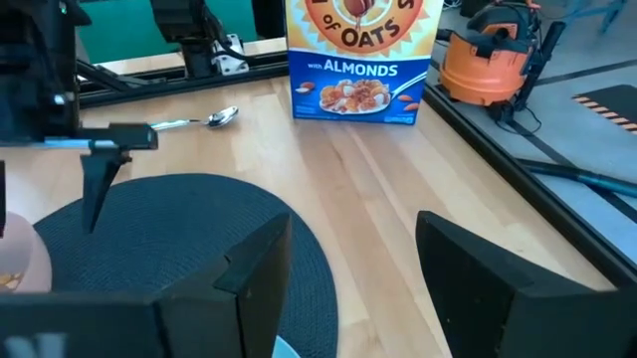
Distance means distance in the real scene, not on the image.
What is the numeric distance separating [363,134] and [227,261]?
443 millimetres

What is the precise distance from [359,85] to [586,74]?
2.768 meters

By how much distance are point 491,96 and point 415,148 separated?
1736 mm

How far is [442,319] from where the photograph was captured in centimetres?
8.9

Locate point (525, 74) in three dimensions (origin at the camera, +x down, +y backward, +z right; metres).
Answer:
(-0.593, -1.881, 1.217)

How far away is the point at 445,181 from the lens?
421mm

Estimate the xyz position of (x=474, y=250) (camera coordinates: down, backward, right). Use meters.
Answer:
(0.018, -0.077, 0.037)

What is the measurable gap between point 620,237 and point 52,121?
6.042 ft

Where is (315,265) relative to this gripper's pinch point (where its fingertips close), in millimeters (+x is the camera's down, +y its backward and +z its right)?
(74, -227, -12)

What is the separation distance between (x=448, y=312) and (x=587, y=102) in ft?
8.790

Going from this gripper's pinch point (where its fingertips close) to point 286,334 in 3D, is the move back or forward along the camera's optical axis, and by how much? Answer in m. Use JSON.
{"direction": "forward", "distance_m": 0.177}

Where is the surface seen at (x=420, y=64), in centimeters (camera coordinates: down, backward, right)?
(-14.9, -43.4, 13.9)

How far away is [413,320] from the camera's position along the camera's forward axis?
0.295 metres

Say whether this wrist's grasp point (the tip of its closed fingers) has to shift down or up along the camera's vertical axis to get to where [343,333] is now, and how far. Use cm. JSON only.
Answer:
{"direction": "down", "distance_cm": 12.2}

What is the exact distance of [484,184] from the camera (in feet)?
1.365

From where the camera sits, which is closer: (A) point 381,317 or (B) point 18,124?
(B) point 18,124

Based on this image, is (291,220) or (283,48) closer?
(291,220)

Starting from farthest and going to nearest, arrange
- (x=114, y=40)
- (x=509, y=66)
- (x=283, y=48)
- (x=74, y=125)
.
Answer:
(x=509, y=66), (x=114, y=40), (x=283, y=48), (x=74, y=125)

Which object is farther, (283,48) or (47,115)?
(283,48)

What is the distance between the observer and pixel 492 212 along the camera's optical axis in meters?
0.384

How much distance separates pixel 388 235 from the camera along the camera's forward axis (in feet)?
1.194

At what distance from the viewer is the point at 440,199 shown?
400 millimetres

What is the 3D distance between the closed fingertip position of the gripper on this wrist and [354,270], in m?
0.239

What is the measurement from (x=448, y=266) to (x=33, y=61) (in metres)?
0.319

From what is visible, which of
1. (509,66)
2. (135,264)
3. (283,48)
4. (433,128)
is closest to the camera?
(135,264)

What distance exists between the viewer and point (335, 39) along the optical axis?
42.4cm

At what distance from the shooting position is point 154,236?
1.195 ft
